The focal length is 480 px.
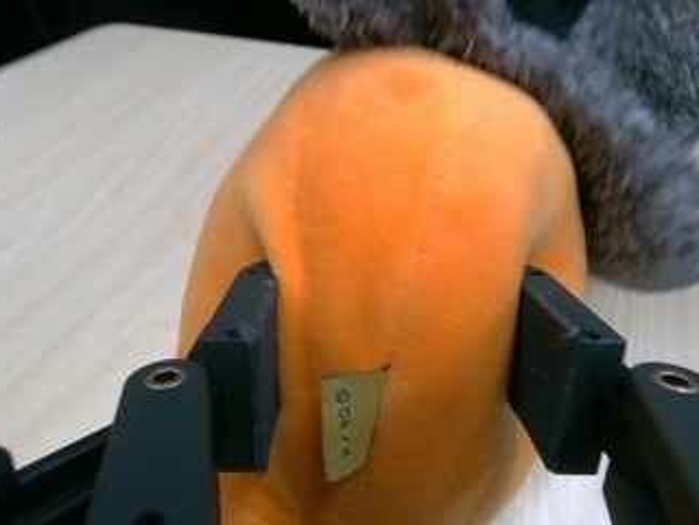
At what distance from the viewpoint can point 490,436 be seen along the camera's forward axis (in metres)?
0.089

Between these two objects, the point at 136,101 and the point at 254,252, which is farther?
the point at 136,101

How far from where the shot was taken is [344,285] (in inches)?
3.30

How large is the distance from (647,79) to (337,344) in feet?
0.401

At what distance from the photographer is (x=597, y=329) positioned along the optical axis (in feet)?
0.238

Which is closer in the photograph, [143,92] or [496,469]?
[496,469]

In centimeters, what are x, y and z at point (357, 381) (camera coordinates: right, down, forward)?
(0.1, 2.0, 8.0)

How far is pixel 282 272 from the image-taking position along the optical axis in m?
0.087

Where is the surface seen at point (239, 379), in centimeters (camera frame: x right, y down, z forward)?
(-1.7, 1.8, 7.1)

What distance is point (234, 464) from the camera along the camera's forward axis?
75 millimetres

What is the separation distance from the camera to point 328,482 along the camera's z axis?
0.288ft

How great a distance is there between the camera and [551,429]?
0.076 m

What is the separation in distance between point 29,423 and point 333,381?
0.170 metres

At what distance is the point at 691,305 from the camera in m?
0.225

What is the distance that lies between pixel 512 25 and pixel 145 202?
0.796 ft

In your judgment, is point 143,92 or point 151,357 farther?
point 143,92

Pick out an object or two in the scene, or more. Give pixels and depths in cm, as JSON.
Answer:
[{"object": "orange plush", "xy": [407, 252], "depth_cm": 8.2}, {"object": "grey fur", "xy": [584, 121], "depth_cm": 11.5}, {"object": "small tan label", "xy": [352, 421], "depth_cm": 8.3}]

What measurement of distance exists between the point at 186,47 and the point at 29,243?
29.5 cm
